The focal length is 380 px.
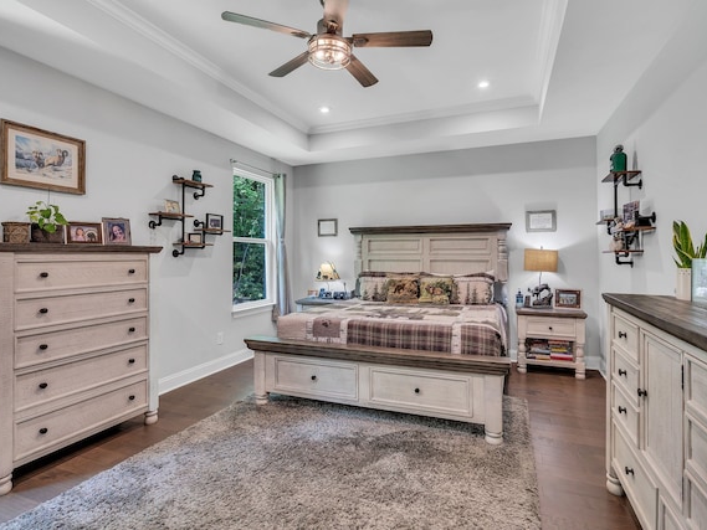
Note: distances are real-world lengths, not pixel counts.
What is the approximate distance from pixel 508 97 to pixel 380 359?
9.46ft

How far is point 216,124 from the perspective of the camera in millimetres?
3832

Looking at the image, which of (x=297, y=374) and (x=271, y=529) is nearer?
(x=271, y=529)

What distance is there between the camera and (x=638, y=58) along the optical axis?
2547mm

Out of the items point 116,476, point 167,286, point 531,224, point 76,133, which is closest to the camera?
point 116,476

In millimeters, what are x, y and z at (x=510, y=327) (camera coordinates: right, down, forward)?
(1848, 732, 4498)

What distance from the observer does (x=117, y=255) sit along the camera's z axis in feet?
8.68

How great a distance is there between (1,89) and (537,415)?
4312 mm

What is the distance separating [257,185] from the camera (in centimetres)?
510

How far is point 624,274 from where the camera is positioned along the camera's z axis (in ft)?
10.9

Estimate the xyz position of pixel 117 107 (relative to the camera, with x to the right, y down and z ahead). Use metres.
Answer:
(-1.91, -1.28, 3.14)

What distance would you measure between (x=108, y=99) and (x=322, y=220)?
292 centimetres

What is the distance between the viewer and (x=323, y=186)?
5.49 metres

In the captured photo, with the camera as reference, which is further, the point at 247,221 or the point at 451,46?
the point at 247,221

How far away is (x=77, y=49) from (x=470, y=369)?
325cm

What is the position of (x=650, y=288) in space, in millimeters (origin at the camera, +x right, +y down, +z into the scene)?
(2152, 171, 2744)

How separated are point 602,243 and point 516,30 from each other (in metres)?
2.50

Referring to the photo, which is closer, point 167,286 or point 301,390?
point 301,390

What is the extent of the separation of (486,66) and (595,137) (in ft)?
6.24

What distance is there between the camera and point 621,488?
75.9 inches

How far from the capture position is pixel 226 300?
4382 mm

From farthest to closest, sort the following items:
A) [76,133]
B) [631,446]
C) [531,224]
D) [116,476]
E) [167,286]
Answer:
[531,224] → [167,286] → [76,133] → [116,476] → [631,446]

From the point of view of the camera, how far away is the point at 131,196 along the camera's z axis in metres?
3.27
